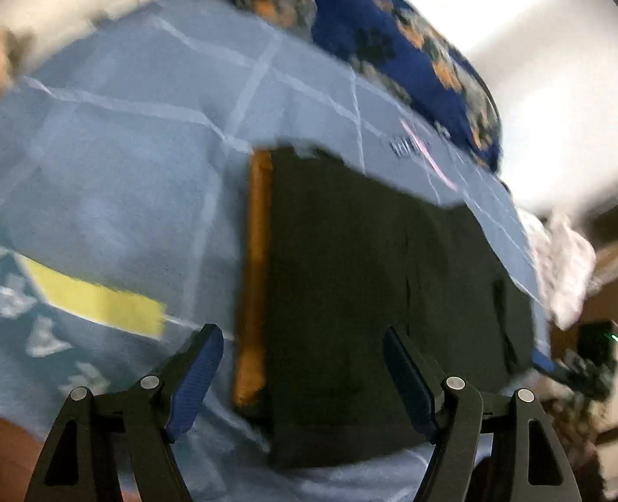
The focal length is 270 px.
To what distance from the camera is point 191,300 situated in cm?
12.1

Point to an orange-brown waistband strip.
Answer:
[254,276]

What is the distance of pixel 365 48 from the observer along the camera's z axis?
0.37 m

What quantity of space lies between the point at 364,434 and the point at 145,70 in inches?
12.23

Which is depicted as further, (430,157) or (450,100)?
(450,100)

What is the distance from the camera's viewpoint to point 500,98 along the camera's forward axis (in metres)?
0.58

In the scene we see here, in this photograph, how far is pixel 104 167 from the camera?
11.0 cm

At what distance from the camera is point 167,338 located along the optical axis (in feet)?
0.35

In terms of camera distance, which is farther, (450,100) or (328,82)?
(450,100)

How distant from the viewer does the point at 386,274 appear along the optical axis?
0.623 ft

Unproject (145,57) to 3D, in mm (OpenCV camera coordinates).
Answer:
(-141, -171, 154)

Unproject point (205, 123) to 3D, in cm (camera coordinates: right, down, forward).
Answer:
(-7.3, -9.2, 16.5)

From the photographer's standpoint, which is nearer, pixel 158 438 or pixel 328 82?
pixel 158 438

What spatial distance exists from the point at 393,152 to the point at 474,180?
1.094ft

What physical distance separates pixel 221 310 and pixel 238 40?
0.30m

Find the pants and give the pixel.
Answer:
[370, 292]

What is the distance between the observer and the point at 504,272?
35.0cm

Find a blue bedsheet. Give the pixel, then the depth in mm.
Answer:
(127, 166), 118 mm

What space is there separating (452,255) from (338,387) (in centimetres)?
19.4

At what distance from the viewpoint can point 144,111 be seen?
0.454 feet
